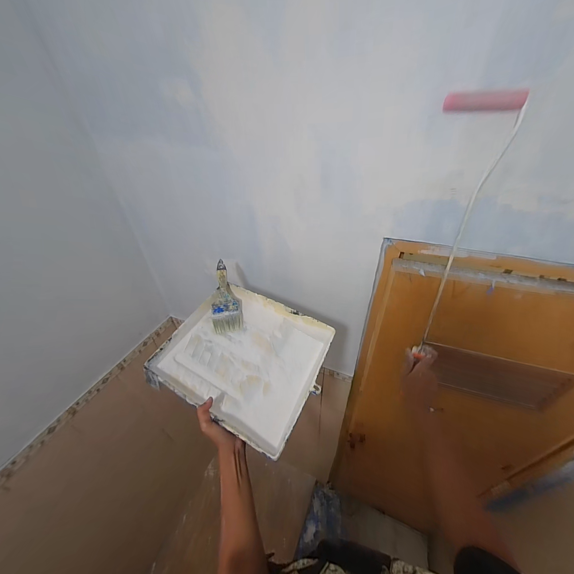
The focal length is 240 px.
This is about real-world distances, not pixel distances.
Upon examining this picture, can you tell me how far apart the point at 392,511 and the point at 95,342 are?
2.468m

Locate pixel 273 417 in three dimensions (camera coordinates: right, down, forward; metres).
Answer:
(-0.029, 0.281, 0.521)

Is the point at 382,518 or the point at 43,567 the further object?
the point at 382,518

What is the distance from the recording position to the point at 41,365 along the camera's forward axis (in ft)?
2.092

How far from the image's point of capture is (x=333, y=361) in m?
1.085

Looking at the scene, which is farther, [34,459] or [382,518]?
[382,518]

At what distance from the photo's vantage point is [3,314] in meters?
0.440

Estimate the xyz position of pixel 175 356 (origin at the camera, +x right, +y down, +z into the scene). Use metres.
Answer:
(-0.266, 0.166, 0.578)

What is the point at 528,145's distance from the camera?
1.300 ft

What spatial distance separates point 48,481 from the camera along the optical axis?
2.720 feet

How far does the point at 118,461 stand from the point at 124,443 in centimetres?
6.5

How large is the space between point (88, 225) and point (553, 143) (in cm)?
108.7

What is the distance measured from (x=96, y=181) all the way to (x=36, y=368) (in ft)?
1.868

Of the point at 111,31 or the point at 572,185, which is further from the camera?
the point at 111,31

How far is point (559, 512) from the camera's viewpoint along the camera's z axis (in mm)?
782

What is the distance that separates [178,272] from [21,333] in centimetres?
70.2

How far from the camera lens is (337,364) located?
1.070 metres

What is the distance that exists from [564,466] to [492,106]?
1.146m

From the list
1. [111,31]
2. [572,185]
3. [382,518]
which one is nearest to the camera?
[572,185]

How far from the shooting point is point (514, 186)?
433mm

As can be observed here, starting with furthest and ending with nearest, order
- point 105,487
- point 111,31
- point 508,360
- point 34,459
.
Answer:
point 105,487 > point 34,459 > point 508,360 > point 111,31

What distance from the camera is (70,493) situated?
2.931 ft

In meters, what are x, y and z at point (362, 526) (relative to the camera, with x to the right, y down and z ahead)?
(0.555, 1.768, 1.791)
